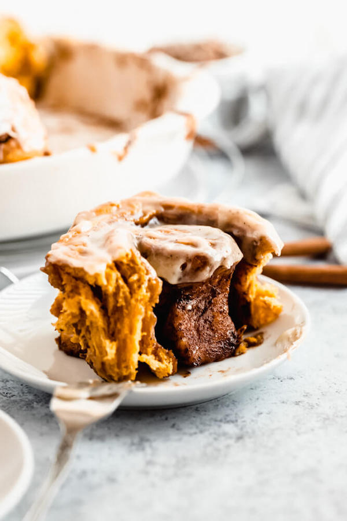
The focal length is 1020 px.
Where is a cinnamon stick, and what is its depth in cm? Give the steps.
Position in the image: (307, 247)
Edges: (281, 250), (331, 244)
Apparent span = sqrt((331 - 281)^2 + (250 - 244)^2) = 50 px
Real span: about 2.7 cm
Distance from the camera = focal length * real span / apparent span = 1020 * 2.7 / 50 = 55.1 cm
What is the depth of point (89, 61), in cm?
73.4
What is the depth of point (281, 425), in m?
0.397
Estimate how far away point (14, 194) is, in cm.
51.9
